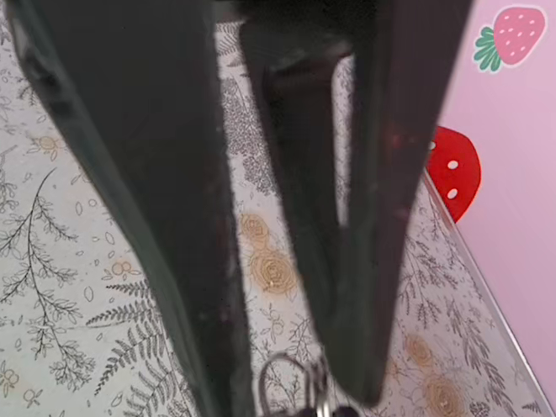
Operator: Please tell me whether the spot at (32, 388) or the spot at (445, 207) is farther from the camera.
Robot: spot at (445, 207)
Operator: Please tell me whether the spot at (177, 116) or the spot at (409, 344) is farther from the camera.
Robot: spot at (409, 344)
Operator: Please tell me whether the spot at (115, 376) or the spot at (481, 191) is farther from the camera.
Robot: spot at (481, 191)
Operator: Straight-line distance, the spot at (398, 151) to the spot at (115, 376) (cm)? Digits only.
Robot: 33.5
Operator: What depth would a depth sensor at the camera report for the spot at (398, 151) (cm)? Digits only.
Robot: 8.6
